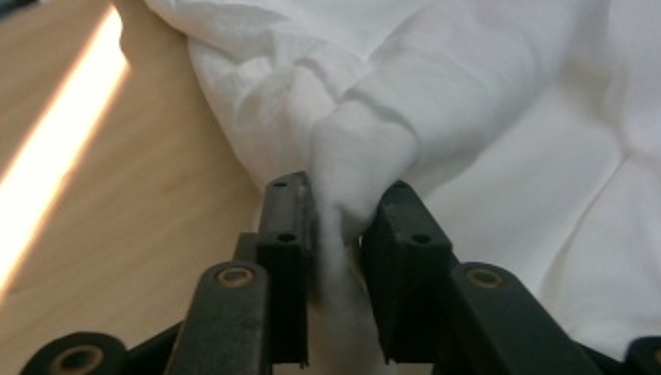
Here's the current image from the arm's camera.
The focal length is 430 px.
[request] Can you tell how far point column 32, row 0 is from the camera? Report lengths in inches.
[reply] 58.3
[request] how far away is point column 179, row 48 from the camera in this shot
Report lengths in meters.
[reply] 0.298
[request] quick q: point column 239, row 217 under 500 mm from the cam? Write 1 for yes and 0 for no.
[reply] 1
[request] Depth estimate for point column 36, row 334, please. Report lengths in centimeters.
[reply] 18.9
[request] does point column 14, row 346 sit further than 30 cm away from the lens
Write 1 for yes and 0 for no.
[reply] 0
